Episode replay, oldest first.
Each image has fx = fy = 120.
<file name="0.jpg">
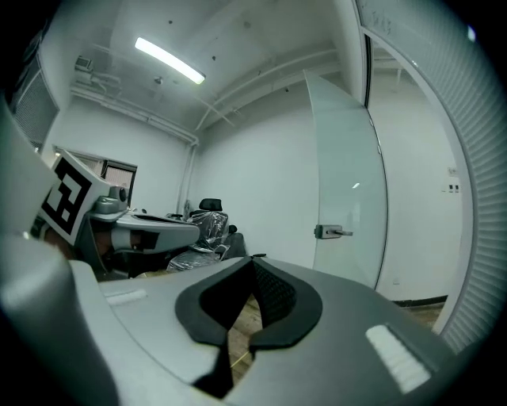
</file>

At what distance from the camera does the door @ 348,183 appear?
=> roughly 0.59 metres
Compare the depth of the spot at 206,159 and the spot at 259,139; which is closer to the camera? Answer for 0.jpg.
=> the spot at 259,139
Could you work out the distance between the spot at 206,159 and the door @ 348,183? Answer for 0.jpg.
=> roughly 2.81 metres
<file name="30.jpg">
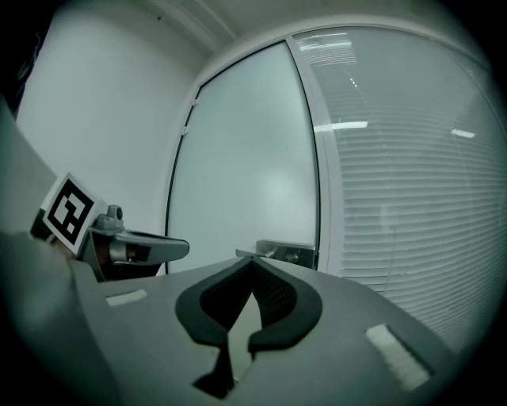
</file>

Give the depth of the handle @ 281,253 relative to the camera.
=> roughly 0.30 metres
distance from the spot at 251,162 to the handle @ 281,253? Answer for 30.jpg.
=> roughly 0.32 metres
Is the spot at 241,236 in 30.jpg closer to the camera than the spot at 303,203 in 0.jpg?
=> yes
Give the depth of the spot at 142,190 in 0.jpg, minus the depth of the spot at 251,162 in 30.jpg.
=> 1.51 metres
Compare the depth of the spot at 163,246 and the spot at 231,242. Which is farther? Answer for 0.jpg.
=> the spot at 231,242
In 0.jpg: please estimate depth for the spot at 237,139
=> roughly 2.17 metres
